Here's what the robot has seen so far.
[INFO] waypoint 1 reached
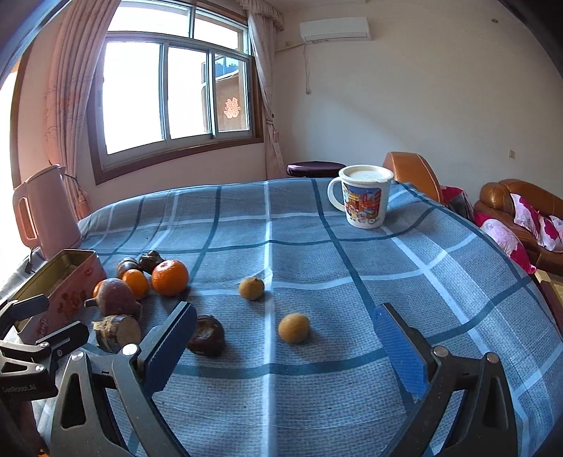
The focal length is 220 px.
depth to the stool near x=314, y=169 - 192.6 centimetres
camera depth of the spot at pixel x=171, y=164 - 132.7 centimetres
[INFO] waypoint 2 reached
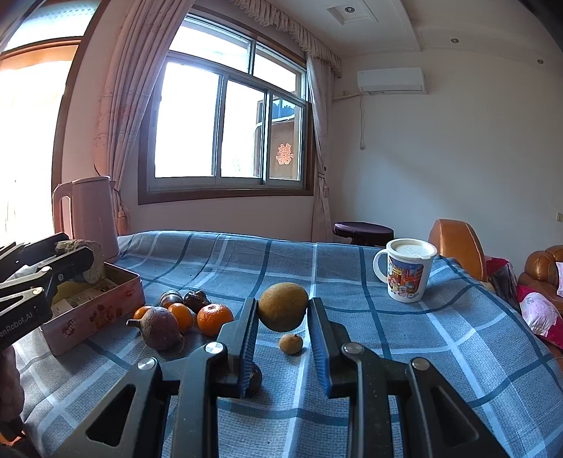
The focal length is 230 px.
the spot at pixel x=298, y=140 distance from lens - 237.7 centimetres
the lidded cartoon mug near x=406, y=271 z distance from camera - 33.9 centimetres
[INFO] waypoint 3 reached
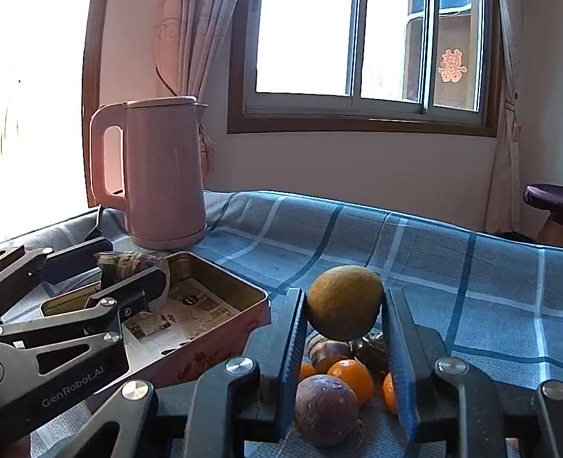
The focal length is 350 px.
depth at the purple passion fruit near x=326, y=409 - 20.4 centimetres
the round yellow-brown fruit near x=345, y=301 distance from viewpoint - 10.9 centimetres
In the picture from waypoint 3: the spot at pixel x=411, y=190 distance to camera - 180.1 centimetres
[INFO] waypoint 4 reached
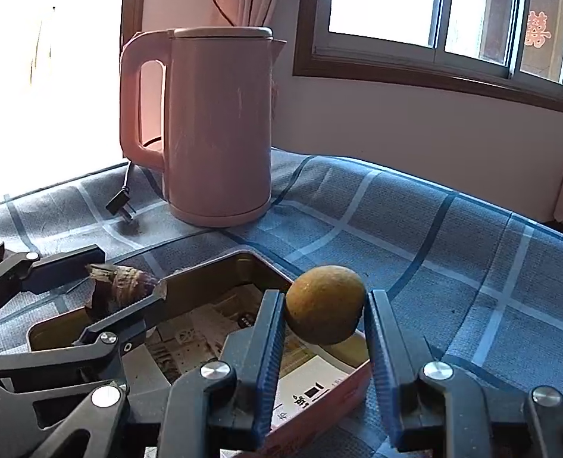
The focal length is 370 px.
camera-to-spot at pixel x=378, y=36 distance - 117.3 centimetres
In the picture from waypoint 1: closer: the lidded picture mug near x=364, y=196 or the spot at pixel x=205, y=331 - the spot at pixel x=205, y=331
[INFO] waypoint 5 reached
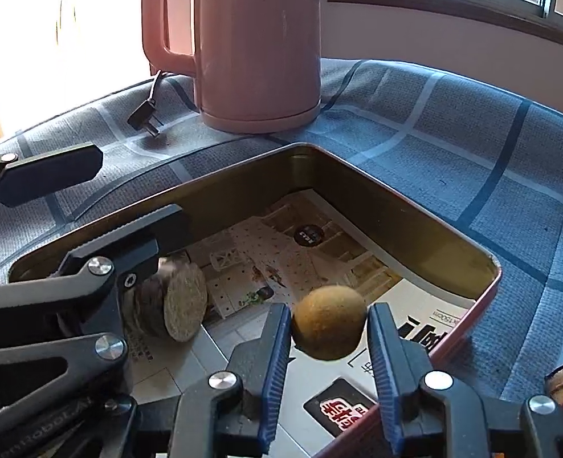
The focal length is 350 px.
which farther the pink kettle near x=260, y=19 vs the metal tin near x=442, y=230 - the pink kettle
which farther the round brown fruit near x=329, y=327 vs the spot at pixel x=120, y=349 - the round brown fruit near x=329, y=327
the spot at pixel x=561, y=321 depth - 15.3 centimetres
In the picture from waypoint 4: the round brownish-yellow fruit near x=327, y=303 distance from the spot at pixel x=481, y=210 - 34.4 centimetres
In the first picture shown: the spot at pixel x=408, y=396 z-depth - 11.2 centimetres
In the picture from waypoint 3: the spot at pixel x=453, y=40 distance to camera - 175.6 centimetres
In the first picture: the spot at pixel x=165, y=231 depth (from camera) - 39.4 centimetres
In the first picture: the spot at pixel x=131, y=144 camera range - 107.6 centimetres
